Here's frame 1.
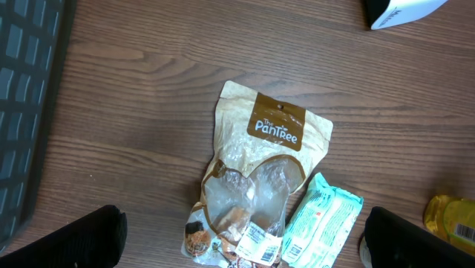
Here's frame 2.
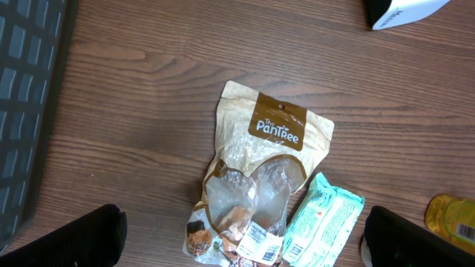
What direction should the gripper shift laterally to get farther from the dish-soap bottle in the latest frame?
Left
